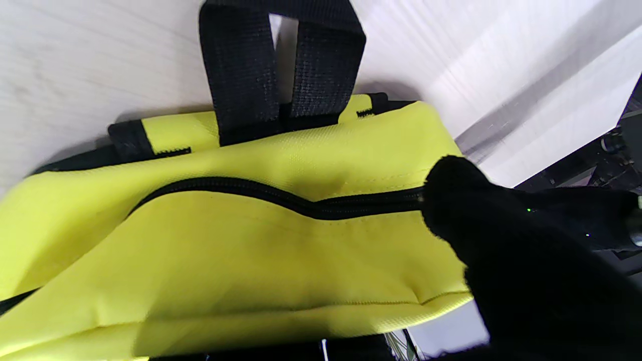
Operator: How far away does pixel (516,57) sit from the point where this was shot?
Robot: 18 cm
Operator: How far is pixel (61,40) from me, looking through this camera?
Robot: 8 cm
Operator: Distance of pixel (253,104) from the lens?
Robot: 11 cm
